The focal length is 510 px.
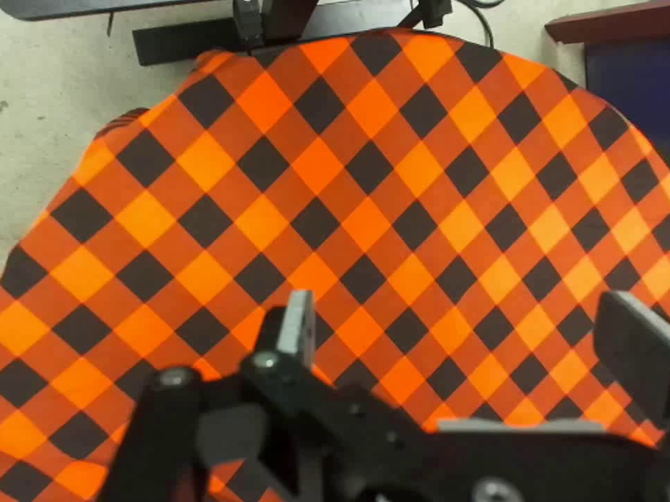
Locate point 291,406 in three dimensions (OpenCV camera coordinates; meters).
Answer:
(-0.008, 0.030, 0.100)

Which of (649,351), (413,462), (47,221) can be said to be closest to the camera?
(413,462)

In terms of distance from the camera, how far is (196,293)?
541 mm

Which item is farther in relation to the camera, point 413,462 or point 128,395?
point 128,395

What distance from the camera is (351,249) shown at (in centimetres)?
55.7

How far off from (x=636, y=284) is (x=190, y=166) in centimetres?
54.7

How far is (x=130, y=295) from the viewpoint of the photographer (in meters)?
0.531

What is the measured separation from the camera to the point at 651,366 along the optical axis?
12.8cm

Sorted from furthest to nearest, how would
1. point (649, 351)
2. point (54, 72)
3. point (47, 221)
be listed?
point (54, 72)
point (47, 221)
point (649, 351)

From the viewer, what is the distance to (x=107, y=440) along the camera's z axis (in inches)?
21.86

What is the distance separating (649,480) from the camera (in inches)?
2.84

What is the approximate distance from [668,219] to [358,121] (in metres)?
0.410

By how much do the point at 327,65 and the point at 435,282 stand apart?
26.3 cm

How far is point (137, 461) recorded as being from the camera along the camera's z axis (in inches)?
3.45

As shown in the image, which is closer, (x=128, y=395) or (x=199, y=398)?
(x=199, y=398)

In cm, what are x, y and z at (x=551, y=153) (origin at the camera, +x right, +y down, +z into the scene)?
(24.7, -11.2, 57.5)

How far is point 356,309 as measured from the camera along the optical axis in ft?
1.874

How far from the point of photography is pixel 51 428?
1.783ft

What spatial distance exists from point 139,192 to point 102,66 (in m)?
0.855

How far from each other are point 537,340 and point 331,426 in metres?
0.586

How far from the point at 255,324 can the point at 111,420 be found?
181 millimetres

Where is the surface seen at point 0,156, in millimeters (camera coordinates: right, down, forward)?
(-769, -218, 1215)

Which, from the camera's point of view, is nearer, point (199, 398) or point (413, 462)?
point (413, 462)
